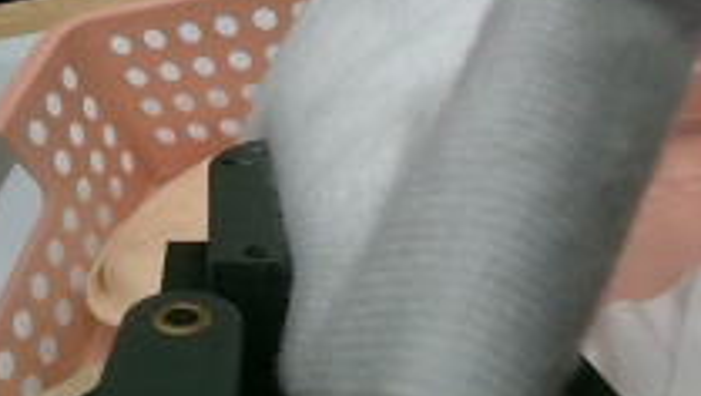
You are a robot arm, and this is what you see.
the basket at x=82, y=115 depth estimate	0.269 metres
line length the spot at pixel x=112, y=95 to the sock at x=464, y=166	0.244 metres
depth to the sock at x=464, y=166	0.070 metres
